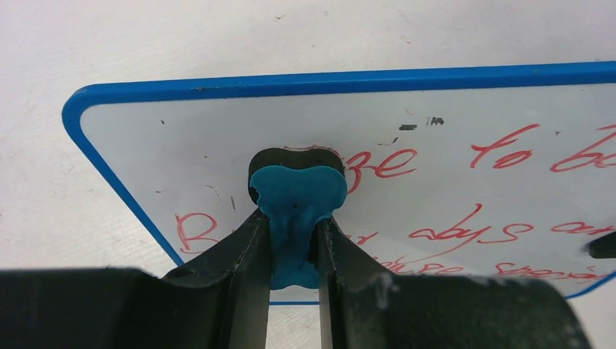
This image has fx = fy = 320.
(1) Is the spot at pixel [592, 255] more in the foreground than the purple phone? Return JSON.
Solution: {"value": null}
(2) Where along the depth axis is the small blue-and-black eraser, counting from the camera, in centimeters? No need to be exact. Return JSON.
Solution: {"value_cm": 12}
